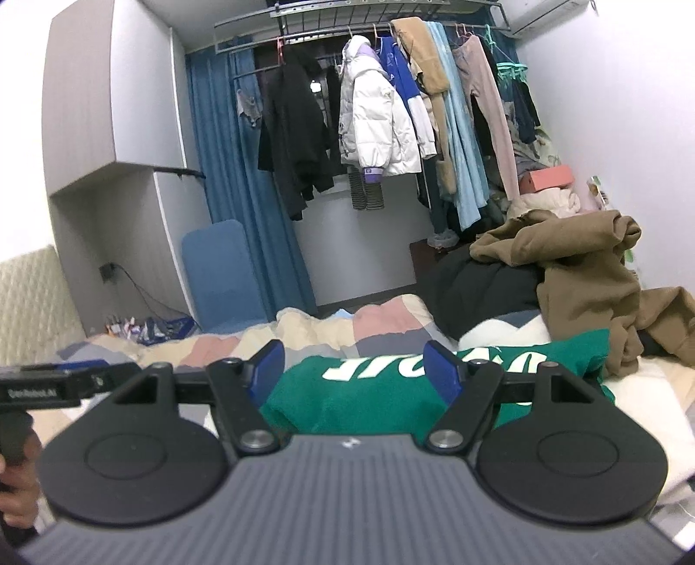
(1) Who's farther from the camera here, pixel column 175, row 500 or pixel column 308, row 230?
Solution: Pixel column 308, row 230
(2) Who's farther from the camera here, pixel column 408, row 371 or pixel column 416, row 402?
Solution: Pixel column 408, row 371
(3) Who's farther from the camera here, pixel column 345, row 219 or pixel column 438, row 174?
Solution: Pixel column 345, row 219
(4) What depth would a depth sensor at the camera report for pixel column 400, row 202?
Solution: 2.72 meters
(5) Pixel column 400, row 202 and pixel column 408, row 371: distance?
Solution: 2.41 meters
